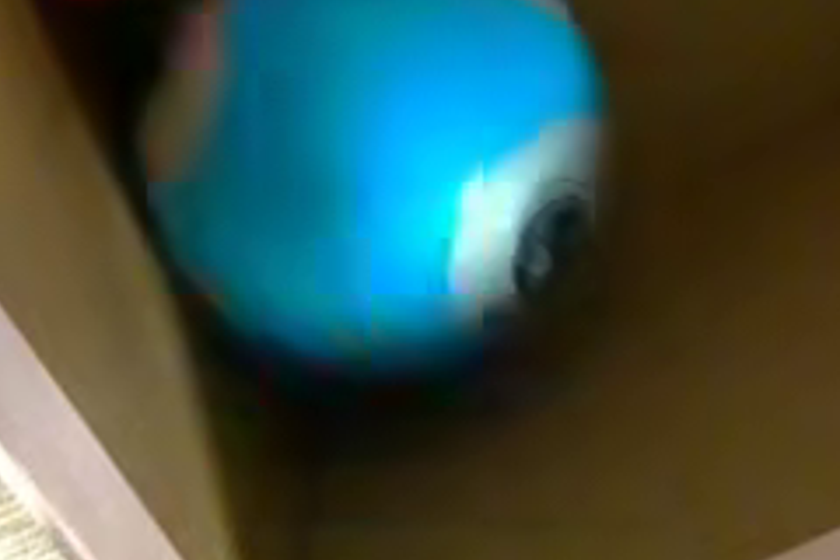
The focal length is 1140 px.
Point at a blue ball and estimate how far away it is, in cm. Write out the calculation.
Location: (369, 127)
Endpoints: (145, 133), (596, 133)
Span in the image = 596 - 145 = 451 px
True span ≈ 5.7 cm
Distance = focal length · true span / span in the image = 1140 · 5.7 / 451 = 14.4 cm
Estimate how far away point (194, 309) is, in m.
0.15
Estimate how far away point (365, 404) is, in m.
0.17
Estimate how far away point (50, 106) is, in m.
0.13
